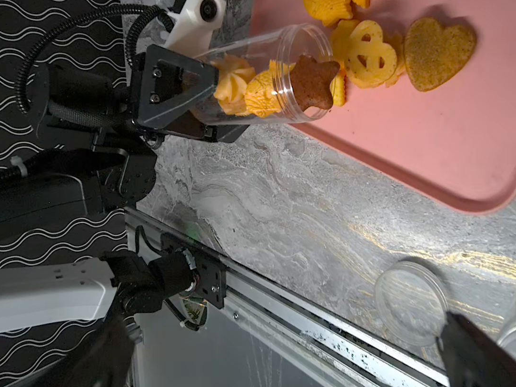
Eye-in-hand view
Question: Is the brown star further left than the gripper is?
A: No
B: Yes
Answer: A

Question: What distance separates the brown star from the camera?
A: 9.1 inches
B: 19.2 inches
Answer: A

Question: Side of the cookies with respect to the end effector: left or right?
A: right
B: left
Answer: B

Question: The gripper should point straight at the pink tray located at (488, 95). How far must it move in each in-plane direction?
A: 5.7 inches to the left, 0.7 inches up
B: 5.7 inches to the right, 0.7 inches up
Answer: B

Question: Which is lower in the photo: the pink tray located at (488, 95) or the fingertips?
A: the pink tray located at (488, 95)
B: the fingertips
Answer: B

